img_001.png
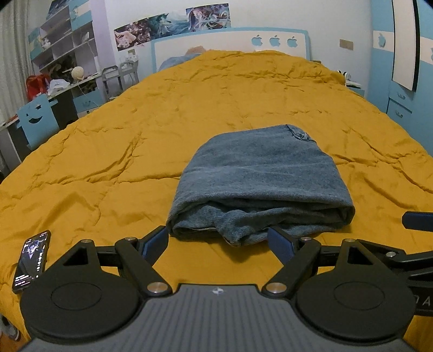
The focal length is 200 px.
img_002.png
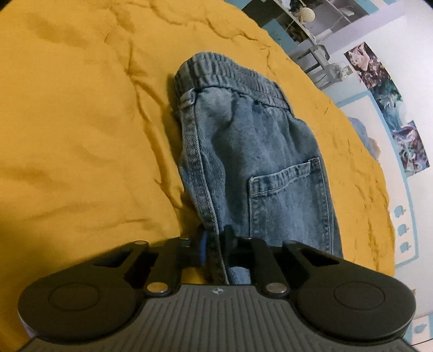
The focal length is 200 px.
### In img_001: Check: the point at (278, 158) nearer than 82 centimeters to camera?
Yes

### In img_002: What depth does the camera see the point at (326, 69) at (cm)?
132 centimeters

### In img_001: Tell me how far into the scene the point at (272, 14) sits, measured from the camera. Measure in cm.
143 centimeters

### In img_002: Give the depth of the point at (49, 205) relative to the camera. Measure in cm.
7 centimeters

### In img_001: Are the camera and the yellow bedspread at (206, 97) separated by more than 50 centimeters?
Yes

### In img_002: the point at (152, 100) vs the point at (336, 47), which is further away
The point at (336, 47)

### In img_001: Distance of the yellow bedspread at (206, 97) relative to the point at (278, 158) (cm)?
68 centimeters

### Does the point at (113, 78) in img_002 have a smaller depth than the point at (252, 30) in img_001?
Yes

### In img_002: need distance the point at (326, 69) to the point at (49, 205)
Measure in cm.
186 centimeters

